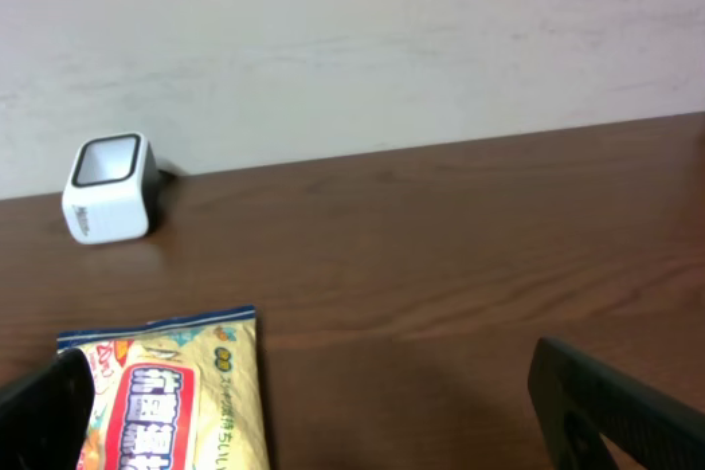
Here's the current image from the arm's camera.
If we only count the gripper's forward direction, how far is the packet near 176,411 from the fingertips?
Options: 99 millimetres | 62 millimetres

99 millimetres

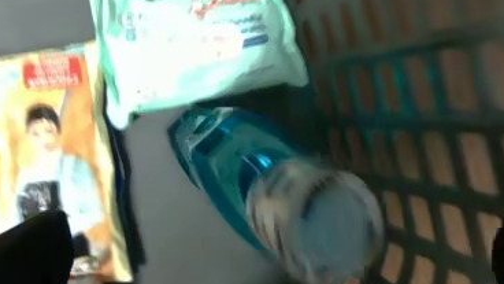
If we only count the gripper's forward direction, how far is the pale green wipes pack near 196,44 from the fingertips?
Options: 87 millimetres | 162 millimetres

162 millimetres

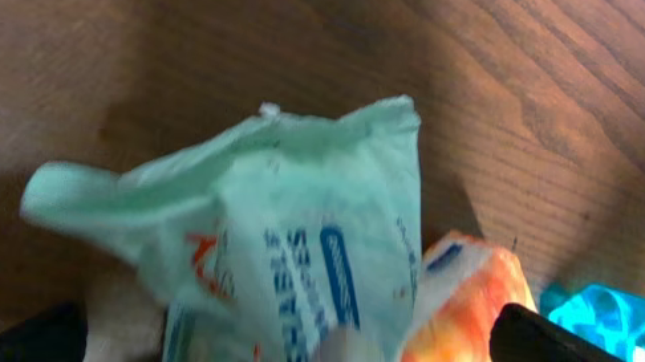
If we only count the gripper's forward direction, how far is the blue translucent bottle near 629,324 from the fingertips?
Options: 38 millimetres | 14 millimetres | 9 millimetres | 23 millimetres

38 millimetres

